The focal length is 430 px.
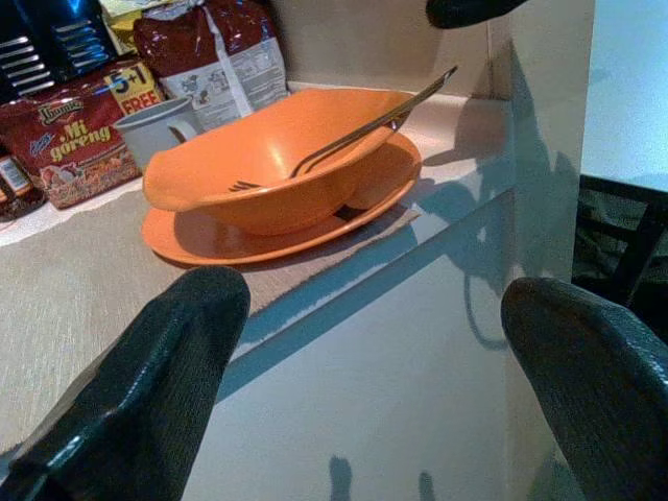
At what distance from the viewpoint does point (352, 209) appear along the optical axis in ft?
0.957

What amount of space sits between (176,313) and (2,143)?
0.537 m

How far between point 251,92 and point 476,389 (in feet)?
1.491

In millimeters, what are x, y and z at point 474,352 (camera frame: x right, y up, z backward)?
(140, -105, -441)

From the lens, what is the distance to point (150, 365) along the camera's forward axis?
0.063 m

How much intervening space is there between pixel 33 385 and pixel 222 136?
0.729ft

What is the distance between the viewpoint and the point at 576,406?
0.250ft

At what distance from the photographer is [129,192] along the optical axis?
0.481 meters

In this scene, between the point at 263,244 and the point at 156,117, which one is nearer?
the point at 263,244

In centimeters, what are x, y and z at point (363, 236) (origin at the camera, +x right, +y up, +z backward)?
(1.6, 0.9, -28.1)

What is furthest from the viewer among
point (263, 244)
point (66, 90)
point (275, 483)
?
point (66, 90)

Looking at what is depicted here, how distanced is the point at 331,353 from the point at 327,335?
1.8cm

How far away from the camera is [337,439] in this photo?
375 millimetres

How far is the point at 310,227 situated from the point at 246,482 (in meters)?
0.211

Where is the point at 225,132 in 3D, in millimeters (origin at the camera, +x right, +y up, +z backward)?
(-96, 101, -360)

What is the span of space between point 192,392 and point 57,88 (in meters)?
0.540

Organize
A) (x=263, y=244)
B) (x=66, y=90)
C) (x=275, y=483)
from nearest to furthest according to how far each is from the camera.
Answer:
(x=263, y=244) → (x=275, y=483) → (x=66, y=90)

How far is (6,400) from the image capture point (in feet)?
0.762

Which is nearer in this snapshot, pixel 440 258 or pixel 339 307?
pixel 339 307

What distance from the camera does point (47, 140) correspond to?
0.469 meters

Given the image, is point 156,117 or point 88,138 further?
point 88,138

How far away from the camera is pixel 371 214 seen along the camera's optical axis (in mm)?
259

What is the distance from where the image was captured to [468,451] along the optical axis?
522 millimetres
